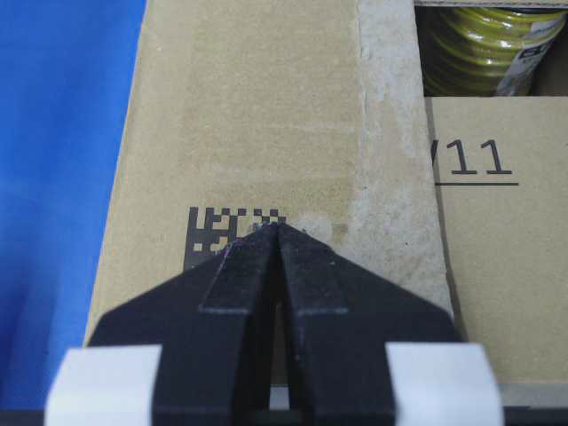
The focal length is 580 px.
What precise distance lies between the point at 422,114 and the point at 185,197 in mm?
86

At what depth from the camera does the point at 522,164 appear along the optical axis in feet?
0.634

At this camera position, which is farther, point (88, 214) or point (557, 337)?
point (88, 214)

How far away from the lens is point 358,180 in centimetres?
18.8

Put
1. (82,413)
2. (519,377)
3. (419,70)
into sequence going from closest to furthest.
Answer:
(82,413)
(519,377)
(419,70)

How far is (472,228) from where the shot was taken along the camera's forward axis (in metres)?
0.182

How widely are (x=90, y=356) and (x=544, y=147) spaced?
16.9 cm

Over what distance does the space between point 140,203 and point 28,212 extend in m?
0.141

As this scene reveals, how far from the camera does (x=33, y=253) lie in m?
0.287

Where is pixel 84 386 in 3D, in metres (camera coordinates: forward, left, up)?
(0.078, 0.027, -0.022)

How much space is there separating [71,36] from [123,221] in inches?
8.50

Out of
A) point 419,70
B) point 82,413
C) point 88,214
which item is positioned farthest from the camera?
point 88,214

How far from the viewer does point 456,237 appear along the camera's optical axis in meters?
0.181

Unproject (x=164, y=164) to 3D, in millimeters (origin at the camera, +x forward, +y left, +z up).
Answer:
(190, 38, 19)

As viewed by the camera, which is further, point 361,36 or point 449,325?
point 361,36

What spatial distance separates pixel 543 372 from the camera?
16.2cm

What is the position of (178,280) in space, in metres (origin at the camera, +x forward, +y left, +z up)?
(0.114, 0.020, -0.012)

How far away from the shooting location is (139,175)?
18.9 centimetres

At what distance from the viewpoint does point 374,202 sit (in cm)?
18.4

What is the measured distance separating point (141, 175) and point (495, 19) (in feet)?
0.599

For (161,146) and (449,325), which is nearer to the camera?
(449,325)

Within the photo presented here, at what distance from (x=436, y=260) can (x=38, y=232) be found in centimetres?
20.6

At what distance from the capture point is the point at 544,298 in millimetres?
172
